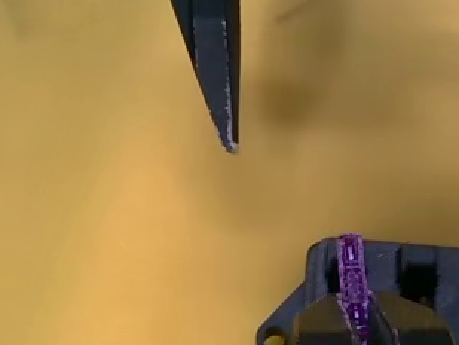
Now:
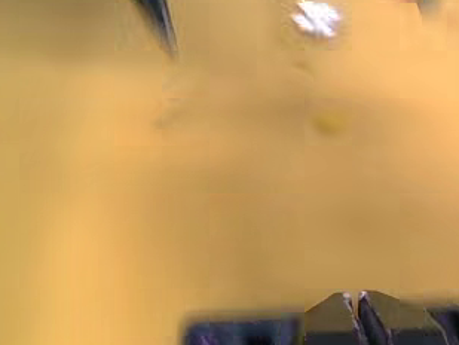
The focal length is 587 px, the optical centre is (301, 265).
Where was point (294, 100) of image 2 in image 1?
[445, 0]
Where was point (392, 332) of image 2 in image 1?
on the gripper
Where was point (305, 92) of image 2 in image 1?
out of view
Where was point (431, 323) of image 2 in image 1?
on the gripper
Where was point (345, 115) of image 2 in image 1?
out of view
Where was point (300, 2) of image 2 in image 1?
out of view
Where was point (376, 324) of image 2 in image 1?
on the gripper
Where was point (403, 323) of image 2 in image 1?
on the gripper
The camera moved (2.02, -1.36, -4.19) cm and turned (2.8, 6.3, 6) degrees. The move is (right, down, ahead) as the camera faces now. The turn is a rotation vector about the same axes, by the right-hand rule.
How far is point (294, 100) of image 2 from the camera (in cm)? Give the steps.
In image 1: (445, 0)
Lens distortion: small
Without the rotation = (445, 0) rotated by (-2.8, -6.3, -6) degrees = (350, 28)
Shift in y = 28 - 100 = -72 px
Pixels from centre = 28 - 265 = -237 px
Depth = (focal length * move down - pixels from centre * move ahead) / shift = (587 * (-1.36) - (-237) * (-4.19)) / (-72) = (-798.32 - 993.03) / (-72) = -1791.35 / (-72) = 24.9 cm
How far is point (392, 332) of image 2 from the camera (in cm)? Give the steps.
In image 1: it moves with the camera, so can't triangulate
Depth ≈ 7.5 cm
